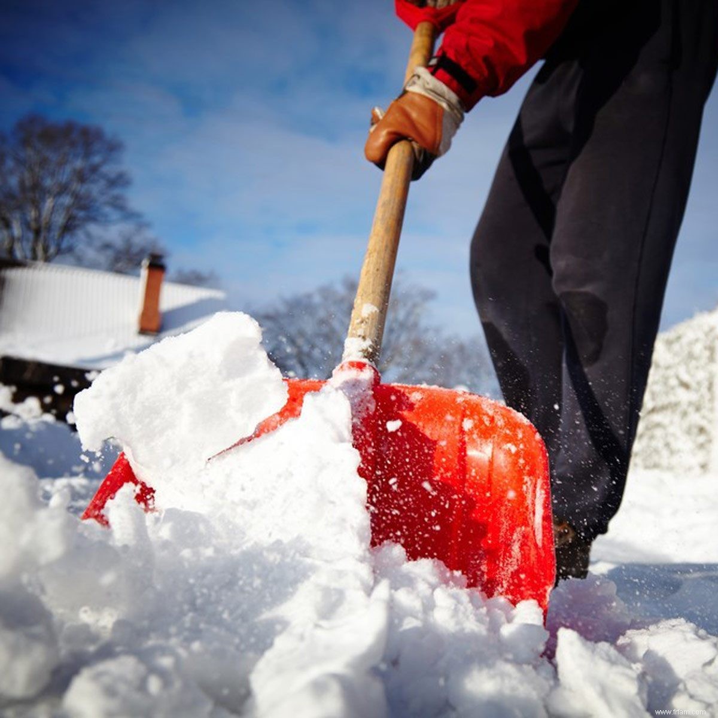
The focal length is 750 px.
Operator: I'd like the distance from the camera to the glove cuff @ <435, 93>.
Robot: 125.9 centimetres
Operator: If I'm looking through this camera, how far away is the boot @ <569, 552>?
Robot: 115.3 centimetres
